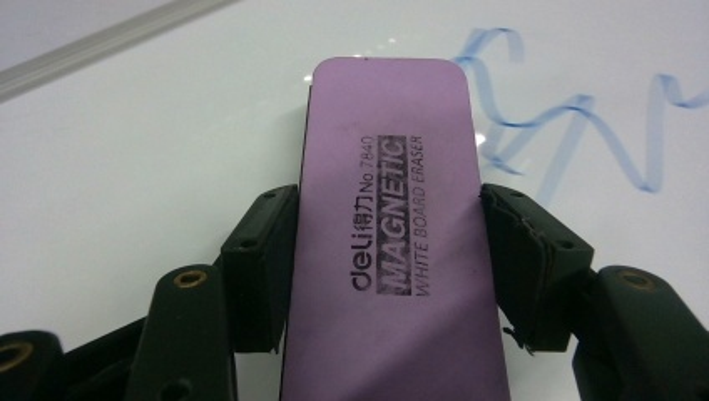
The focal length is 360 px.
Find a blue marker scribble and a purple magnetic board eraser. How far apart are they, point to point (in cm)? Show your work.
Blue marker scribble: at (666, 92), depth ~ 14.7 cm
Purple magnetic board eraser: at (392, 338), depth ~ 7.7 cm
Gap in the image plane ~ 14.0 cm
Depth gap = 14.7 - 7.7 = 7.0 cm
Distance = sqrt(gap in the image plane**2 + depth gap**2) = sqrt(14.0**2 + 7.0**2) = 15.7 cm
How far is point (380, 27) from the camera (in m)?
0.168
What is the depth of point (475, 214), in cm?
8.8
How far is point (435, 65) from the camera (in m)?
0.105
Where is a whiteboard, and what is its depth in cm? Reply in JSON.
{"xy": [149, 142], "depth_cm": 14.5}
